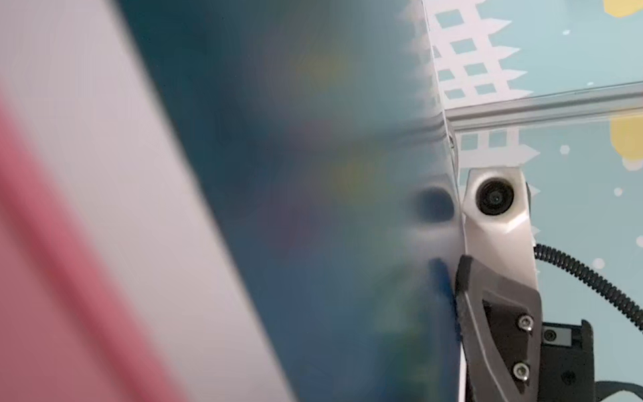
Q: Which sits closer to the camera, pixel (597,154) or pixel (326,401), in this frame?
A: From the camera's viewpoint, the closer of pixel (597,154) and pixel (326,401) is pixel (326,401).
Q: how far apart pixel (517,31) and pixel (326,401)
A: The distance from pixel (517,31) to pixel (326,401) is 59.4 cm.
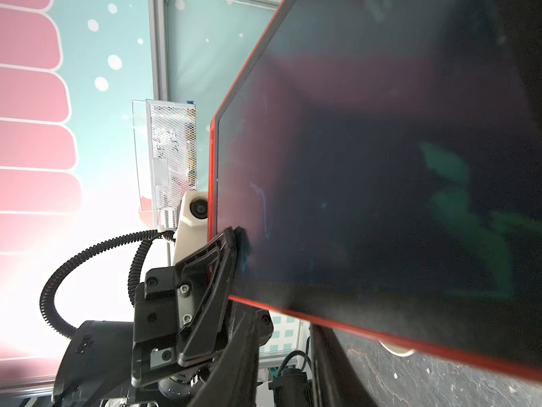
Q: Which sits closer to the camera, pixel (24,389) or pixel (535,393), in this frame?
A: From the camera's viewpoint, the closer of pixel (24,389) and pixel (535,393) is pixel (535,393).
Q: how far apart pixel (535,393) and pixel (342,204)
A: The distance from pixel (535,393) to pixel (342,204) is 23.7 cm.
